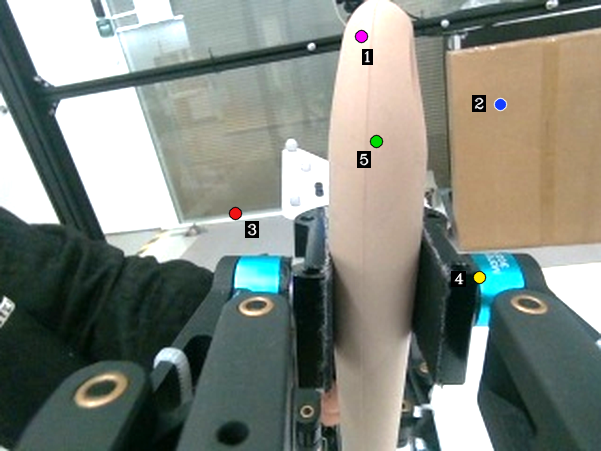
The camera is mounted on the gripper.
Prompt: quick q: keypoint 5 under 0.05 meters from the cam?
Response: nope

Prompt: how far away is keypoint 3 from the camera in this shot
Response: 2.83 meters

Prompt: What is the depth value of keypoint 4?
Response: 0.08 meters

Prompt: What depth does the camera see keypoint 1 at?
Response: 0.08 meters

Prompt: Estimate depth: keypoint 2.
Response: 1.54 meters

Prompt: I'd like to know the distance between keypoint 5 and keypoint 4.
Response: 0.03 meters

